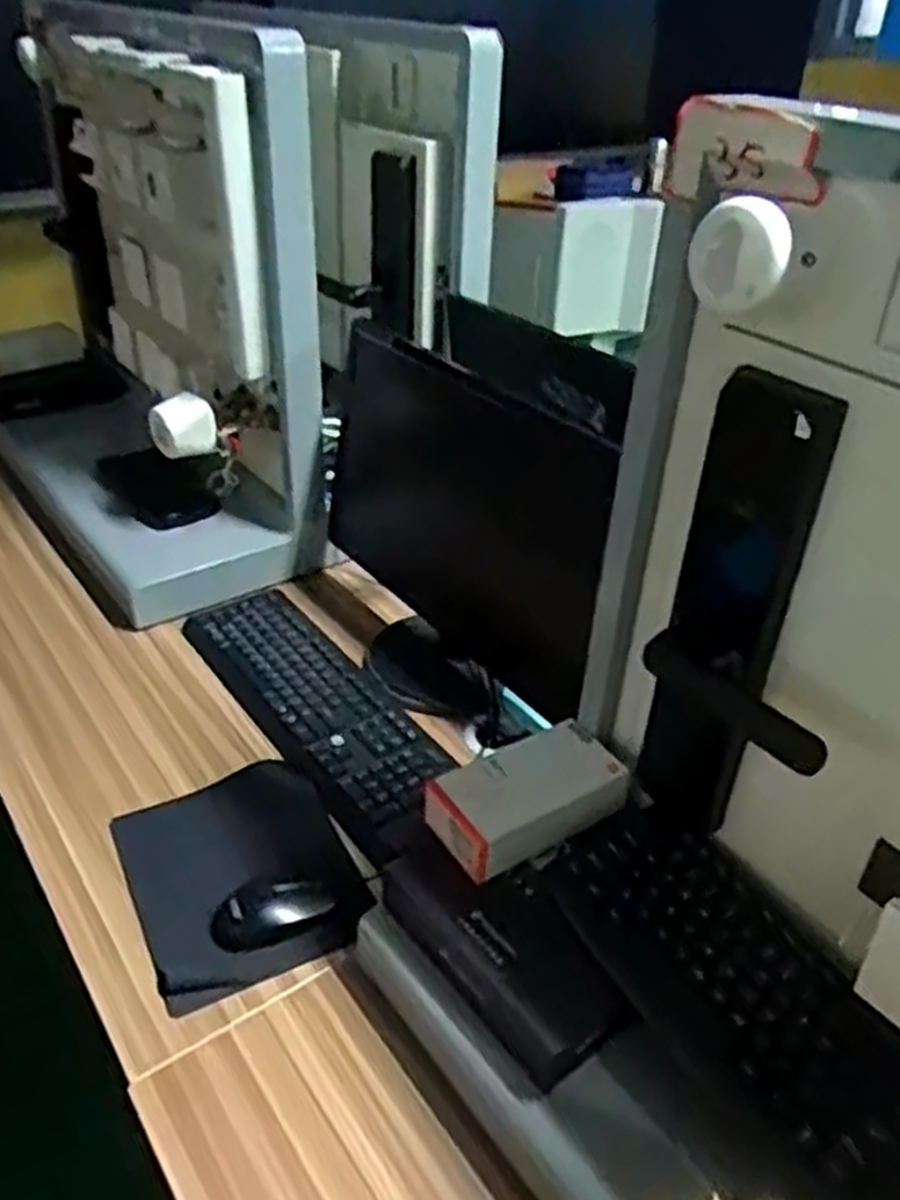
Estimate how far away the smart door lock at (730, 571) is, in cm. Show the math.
Endpoints: (792, 382), (662, 813)
Physical size ≈ 31.7 cm
Size in pixels = √((792 - 662)² + (813 - 382)²) = 450 px
Focal length ≈ 930 px
Distance = focal length · physical size / size in pixels = 930 · 31.7 / 450 = 65.5 cm
